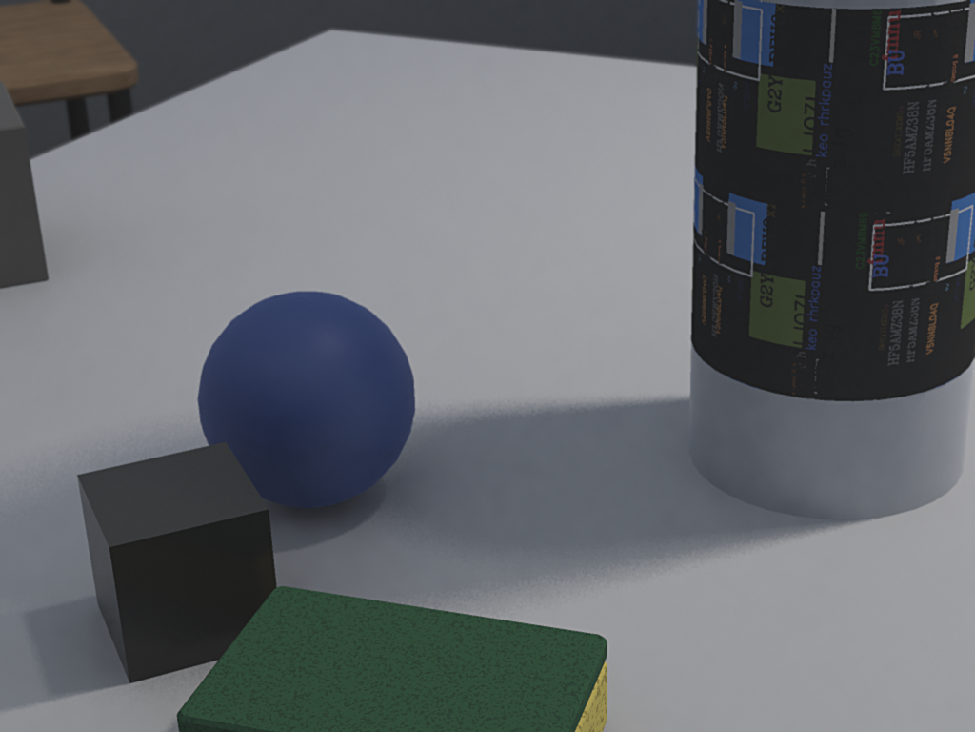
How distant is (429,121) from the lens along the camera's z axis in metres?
0.884

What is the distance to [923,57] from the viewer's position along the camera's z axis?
442 millimetres

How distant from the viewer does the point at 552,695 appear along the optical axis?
0.385 m

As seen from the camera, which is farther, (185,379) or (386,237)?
(386,237)

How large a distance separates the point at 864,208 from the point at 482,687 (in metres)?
0.174

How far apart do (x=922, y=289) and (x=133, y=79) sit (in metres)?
1.642

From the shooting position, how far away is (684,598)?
46.6cm

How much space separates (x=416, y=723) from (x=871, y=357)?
18.3cm

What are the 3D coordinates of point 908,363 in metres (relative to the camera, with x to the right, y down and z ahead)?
(0.122, -0.001, 0.481)

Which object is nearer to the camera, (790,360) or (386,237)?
(790,360)

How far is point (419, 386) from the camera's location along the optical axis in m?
0.594

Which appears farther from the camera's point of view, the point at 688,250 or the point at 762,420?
the point at 688,250

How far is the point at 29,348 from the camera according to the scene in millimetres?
635

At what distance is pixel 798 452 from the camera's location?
49.5 centimetres

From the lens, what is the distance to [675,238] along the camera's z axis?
71.7 centimetres

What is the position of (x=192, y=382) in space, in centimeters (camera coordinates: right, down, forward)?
(-10.7, 0.6, 60.3)

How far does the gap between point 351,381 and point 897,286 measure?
15.9 centimetres
